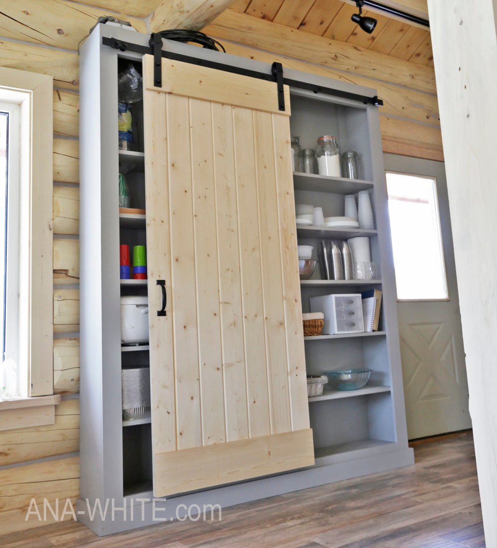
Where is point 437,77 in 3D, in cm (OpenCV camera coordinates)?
(41, -43, 118)

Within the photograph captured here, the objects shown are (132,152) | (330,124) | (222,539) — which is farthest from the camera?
(330,124)

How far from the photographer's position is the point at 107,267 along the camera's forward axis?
2.38 metres

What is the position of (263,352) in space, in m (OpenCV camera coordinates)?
(0.07, 0.39, 2.64)

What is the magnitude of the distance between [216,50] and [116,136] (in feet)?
2.63

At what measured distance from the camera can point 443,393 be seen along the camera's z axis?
383 cm

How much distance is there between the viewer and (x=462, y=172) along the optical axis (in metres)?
1.10

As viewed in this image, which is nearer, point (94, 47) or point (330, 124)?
point (94, 47)

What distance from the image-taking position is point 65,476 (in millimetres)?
2480

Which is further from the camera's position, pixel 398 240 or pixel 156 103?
pixel 398 240

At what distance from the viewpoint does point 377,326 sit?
10.5 feet

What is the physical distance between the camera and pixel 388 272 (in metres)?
3.23

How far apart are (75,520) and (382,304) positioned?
6.52 ft

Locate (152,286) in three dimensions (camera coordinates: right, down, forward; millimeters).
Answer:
(-428, 57, 2398)

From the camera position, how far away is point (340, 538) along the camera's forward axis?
2.02 meters

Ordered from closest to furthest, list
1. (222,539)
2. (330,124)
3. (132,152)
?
(222,539), (132,152), (330,124)

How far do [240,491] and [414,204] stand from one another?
2.50m

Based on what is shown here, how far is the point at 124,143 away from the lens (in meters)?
2.61

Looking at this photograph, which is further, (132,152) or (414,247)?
(414,247)

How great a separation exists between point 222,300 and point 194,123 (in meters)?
0.88

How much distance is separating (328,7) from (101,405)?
9.80ft

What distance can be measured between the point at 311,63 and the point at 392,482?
269 centimetres

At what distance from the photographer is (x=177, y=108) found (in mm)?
2605
